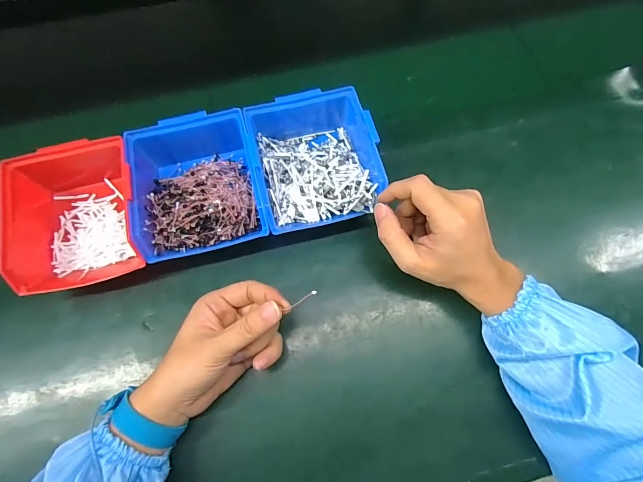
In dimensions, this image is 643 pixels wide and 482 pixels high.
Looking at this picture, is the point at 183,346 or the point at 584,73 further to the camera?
the point at 584,73

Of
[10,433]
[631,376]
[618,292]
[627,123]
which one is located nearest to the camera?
[631,376]

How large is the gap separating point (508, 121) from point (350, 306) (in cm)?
30.3

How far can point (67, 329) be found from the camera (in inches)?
14.32

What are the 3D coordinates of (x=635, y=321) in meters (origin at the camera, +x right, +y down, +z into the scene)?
(0.318, 0.082, 0.361)

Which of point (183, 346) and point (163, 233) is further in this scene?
point (163, 233)

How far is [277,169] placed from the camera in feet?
1.245

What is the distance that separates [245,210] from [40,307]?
239 millimetres

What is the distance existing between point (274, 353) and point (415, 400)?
0.467 ft

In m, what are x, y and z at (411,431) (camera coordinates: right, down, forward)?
(0.083, 0.176, 0.328)

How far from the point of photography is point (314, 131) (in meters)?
0.433

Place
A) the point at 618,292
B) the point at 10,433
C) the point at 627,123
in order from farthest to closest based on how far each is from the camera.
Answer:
the point at 627,123, the point at 618,292, the point at 10,433

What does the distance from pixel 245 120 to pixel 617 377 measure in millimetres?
397

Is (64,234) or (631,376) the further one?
(64,234)

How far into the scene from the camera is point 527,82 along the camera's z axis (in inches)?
18.18

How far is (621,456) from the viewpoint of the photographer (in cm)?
27.5

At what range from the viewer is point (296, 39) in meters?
1.099

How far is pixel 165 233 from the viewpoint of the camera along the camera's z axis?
13.82 inches

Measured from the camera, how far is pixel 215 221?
0.356 metres

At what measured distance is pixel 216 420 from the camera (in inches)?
12.94

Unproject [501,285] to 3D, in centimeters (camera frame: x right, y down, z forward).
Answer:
(16.1, 4.0, 32.0)

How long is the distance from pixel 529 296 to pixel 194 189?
33.4 centimetres

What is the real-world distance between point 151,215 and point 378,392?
0.281 meters
